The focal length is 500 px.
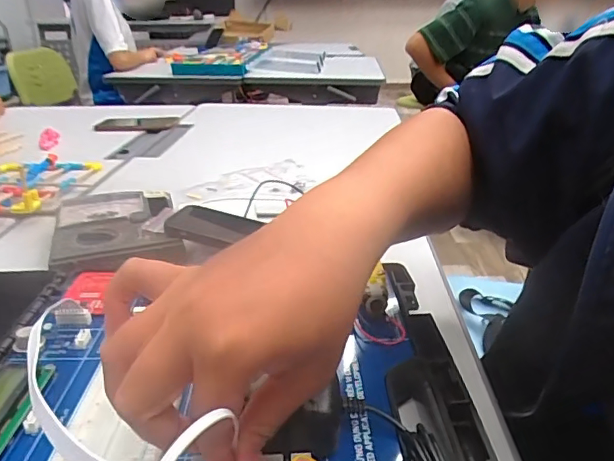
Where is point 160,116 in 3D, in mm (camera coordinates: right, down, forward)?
(-312, -242, 1079)

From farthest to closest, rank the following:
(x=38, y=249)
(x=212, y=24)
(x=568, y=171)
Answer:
(x=212, y=24) → (x=38, y=249) → (x=568, y=171)

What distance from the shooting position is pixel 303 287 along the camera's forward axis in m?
0.206

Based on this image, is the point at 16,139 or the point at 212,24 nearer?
the point at 16,139

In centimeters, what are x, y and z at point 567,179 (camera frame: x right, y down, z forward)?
(14.3, -2.8, 27.3)

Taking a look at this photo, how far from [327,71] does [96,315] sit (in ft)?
4.453

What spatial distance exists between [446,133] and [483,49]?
50.99 inches

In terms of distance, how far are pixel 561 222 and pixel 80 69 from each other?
2.076 m

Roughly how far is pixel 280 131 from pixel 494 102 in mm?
972

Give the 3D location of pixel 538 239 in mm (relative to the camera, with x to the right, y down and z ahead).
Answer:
(143, 6, 308)

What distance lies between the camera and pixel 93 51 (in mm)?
1862

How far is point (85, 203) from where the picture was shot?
22.38 inches

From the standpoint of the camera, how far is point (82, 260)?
1.530 ft

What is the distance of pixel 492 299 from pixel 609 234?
757 millimetres

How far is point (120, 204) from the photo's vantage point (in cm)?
57.5

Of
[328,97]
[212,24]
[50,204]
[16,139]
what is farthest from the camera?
[212,24]

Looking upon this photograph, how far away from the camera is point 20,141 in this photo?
36.32 inches

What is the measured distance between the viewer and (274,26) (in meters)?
1.968

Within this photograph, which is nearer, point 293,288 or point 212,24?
point 293,288

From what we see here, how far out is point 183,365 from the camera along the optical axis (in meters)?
0.204

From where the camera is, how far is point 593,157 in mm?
257

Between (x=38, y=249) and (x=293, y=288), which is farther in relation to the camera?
(x=38, y=249)
